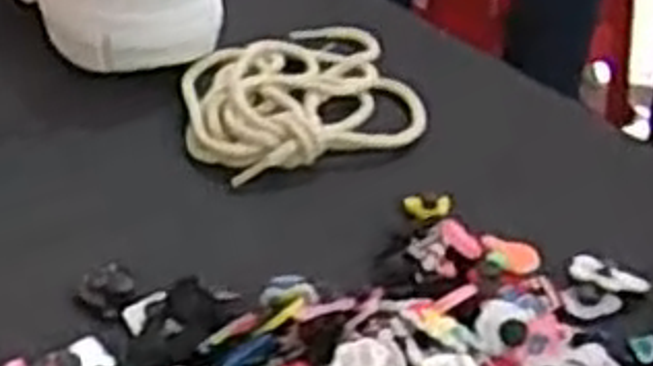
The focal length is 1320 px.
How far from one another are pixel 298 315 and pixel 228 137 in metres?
0.149

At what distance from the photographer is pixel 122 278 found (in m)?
0.579

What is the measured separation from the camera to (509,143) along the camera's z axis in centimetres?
76.4

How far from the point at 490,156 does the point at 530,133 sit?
2.8 cm

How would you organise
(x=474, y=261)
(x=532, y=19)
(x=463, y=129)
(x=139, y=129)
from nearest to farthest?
(x=474, y=261) → (x=139, y=129) → (x=463, y=129) → (x=532, y=19)

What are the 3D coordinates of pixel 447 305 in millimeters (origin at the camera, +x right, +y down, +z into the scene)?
(49, 49, 542)

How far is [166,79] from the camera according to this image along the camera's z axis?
726 millimetres

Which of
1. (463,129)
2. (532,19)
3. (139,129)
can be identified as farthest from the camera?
(532,19)

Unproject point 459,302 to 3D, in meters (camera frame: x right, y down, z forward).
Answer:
(0.054, 0.049, 0.544)

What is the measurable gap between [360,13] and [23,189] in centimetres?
27.2

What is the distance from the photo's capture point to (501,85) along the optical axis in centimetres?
77.9

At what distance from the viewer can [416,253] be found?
23.49 inches

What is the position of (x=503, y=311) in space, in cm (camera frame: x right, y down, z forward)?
(7.1, 5.2, 54.0)

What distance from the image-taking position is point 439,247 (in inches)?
23.62

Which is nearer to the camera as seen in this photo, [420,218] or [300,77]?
[420,218]

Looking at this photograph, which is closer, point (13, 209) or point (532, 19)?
point (13, 209)

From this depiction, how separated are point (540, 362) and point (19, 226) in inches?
11.40

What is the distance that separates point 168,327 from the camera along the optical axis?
55.7 cm

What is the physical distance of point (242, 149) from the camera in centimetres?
65.5

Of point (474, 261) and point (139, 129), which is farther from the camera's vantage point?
point (139, 129)

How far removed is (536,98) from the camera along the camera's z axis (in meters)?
0.764

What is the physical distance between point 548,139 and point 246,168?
19.2cm

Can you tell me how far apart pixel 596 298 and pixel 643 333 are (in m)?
0.025
